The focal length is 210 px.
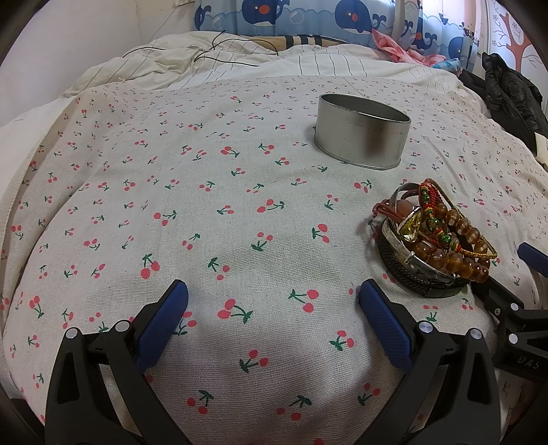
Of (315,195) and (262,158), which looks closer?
(315,195)

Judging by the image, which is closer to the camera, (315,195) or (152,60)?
(315,195)

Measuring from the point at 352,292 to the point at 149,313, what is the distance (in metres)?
0.10

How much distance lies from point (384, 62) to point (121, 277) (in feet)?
3.03

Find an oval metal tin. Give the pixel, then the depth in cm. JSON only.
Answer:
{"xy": [361, 131], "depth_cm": 15.7}

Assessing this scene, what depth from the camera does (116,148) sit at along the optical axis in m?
0.23

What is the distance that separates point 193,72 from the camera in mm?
585

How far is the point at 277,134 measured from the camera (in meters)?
0.22

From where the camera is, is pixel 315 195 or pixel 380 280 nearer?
pixel 380 280

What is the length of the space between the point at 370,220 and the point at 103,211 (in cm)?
23.4

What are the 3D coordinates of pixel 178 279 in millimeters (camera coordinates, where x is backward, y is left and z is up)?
(-102, 50, -30)

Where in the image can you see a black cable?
(217, 44)

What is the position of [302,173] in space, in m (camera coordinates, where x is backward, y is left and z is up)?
(-0.175, -0.025, 0.043)

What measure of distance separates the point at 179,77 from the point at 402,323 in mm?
827

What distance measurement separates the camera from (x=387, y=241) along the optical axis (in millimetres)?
114

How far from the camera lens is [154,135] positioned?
0.24 m

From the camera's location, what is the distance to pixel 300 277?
108 mm

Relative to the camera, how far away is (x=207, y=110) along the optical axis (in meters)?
0.27

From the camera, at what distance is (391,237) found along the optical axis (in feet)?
0.34
